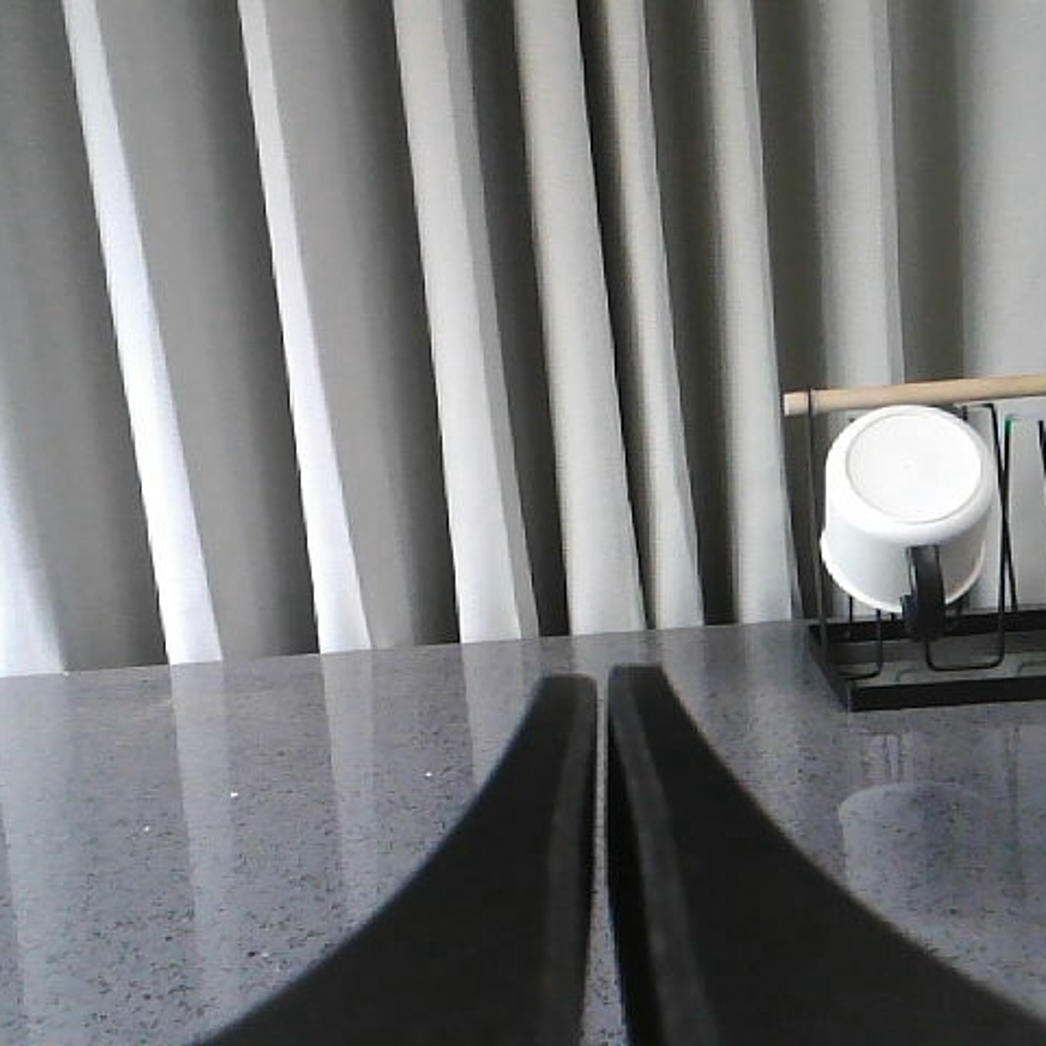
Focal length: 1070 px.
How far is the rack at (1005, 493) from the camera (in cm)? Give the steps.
Actual span: about 18.5 cm
Opposite edges: (996, 381), (1023, 698)
Apparent span = sqrt((1023 - 996)^2 + (698 - 381)^2) = 318 px
Distance from the camera = focal length * actual span / apparent span = 1070 * 18.5 / 318 = 62.2 cm
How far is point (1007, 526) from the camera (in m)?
0.688
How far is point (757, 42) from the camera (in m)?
0.746
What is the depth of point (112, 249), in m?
0.760
